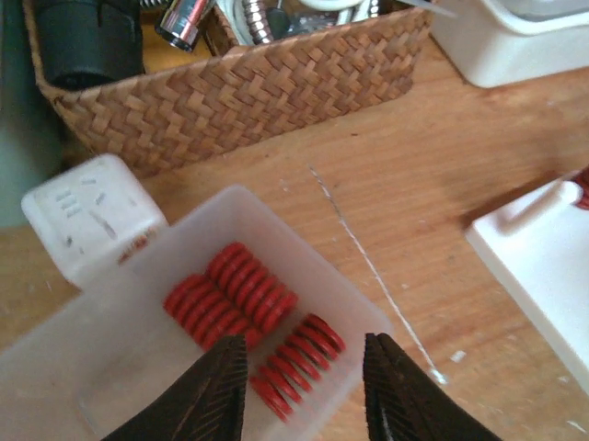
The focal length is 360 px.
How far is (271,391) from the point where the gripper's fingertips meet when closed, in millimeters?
101

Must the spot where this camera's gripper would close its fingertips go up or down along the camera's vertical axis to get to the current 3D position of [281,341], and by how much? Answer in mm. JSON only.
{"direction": "down", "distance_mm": 37}

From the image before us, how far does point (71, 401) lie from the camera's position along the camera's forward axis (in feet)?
0.633

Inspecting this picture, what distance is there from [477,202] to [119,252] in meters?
0.256

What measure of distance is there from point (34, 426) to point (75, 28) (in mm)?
197

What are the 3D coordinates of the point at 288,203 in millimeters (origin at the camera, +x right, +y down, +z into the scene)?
(-9, -16, 267)

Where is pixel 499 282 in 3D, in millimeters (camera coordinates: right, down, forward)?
(141, 41, 253)

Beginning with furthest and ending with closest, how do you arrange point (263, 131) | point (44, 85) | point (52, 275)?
point (263, 131), point (52, 275), point (44, 85)

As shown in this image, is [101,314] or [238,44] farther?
[238,44]

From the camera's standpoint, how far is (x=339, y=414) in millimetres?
205

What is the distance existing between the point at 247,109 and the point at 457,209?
17.6 centimetres

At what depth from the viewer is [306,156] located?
0.289 meters

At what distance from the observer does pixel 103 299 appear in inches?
6.30

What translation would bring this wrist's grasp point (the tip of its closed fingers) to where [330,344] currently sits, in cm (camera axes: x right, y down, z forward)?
(1.6, 3.2, 9.9)

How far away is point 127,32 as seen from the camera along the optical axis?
7.72 inches

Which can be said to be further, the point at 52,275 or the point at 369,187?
the point at 369,187

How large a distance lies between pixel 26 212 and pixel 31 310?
6.8 centimetres

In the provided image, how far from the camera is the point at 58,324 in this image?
0.150 metres

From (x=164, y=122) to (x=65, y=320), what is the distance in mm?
128

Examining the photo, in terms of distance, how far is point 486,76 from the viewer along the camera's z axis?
13.06 inches

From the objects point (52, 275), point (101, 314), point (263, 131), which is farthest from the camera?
point (263, 131)

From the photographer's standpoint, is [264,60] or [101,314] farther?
[264,60]

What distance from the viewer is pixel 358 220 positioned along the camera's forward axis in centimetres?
26.6

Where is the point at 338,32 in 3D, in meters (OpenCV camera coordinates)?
(0.024, -0.122, 0.225)

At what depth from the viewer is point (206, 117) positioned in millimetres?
234

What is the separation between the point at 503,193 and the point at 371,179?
11.1 cm

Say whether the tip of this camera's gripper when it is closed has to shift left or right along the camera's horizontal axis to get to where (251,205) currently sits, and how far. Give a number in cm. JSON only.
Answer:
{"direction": "left", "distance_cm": 2.6}
